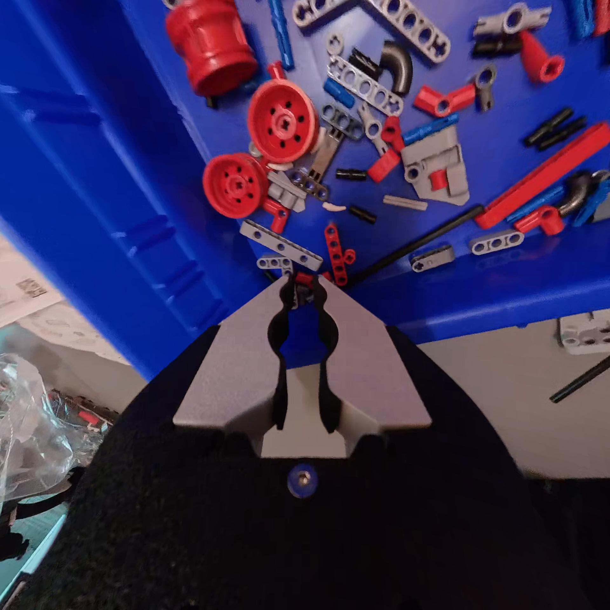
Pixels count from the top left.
Check which of pixel (386,225) and pixel (74,487) is farther from the camera.
pixel (74,487)
Along the viewing direction, how far away is the long red beam at (541,177)? Use millimeters.
118
Between the long red beam at (541,177) and pixel (316,318), what's the distance? Use millimeters.
131
I want to know how far pixel (347,253) is from the camera. Use millimeters.
156
What's the distance to pixel (329,80) from the camera position? Use millimeters.
116
Checking: how far is pixel (351,218) from my camera right now? Use millimeters.
151
